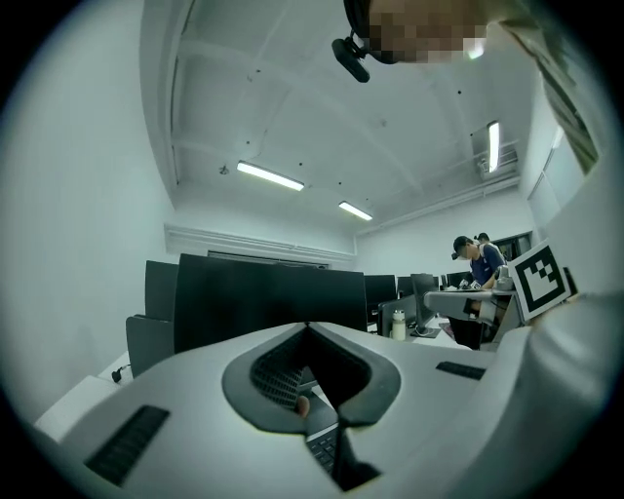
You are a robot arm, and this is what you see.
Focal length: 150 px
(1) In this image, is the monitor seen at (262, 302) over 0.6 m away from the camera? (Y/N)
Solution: N
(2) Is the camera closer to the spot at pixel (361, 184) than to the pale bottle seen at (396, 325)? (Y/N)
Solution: N
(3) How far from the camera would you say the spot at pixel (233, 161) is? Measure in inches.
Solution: approximately 95.0 in
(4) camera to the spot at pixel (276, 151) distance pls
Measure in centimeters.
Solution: approximately 236.3 cm
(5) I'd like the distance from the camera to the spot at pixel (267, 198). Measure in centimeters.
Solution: approximately 359.6 cm
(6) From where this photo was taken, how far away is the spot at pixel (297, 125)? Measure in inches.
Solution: approximately 75.4 in
